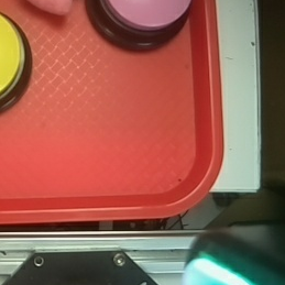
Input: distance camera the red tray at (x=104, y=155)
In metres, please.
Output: roughly 0.302 m
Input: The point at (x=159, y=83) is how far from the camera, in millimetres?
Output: roughly 321 mm
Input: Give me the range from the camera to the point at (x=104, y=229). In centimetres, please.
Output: roughly 29.5 cm
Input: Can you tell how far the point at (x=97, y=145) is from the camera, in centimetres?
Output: roughly 30.1 cm
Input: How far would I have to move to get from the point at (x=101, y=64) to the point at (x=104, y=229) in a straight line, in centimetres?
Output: roughly 13.7 cm
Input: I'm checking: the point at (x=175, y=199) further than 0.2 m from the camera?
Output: yes
